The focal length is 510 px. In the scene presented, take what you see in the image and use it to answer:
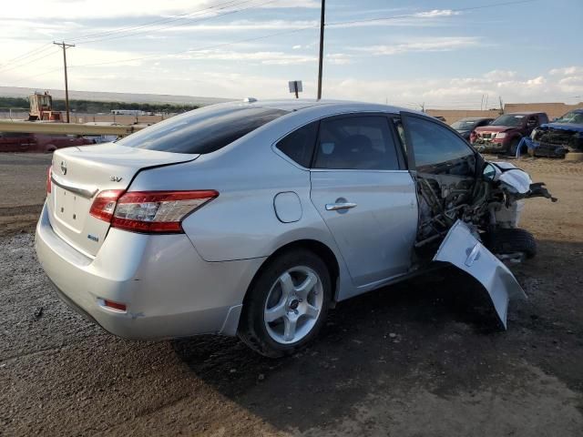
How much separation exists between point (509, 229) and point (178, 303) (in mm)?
3973

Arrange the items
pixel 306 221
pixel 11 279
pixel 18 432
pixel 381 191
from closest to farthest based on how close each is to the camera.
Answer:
pixel 18 432, pixel 306 221, pixel 381 191, pixel 11 279

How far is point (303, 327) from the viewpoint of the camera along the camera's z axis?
3480 mm

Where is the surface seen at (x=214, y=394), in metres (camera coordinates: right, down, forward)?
(-0.45, 1.03, 3.01)

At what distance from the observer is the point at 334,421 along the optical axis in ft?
9.03

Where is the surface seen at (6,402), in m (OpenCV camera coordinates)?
(-1.59, 1.03, 2.87)

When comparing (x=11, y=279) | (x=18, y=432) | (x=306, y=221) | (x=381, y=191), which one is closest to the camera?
(x=18, y=432)

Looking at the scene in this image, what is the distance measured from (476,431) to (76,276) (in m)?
2.33

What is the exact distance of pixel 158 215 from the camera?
2.69 metres

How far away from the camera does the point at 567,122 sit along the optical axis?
19078 millimetres

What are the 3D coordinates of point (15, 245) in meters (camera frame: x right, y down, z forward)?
(-3.15, 0.31, 5.88)

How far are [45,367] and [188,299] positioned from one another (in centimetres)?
120

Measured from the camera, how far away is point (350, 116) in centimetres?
383

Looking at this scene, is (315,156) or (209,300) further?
(315,156)

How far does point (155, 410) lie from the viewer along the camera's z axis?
2832mm

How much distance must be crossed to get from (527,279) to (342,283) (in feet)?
7.83

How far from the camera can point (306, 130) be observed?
3480mm

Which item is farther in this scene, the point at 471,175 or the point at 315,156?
the point at 471,175

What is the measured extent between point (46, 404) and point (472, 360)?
2635 millimetres

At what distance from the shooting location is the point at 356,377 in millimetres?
3201

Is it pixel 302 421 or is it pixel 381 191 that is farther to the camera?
pixel 381 191

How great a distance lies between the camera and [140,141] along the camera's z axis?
12.1ft

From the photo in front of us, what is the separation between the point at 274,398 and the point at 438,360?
118 cm
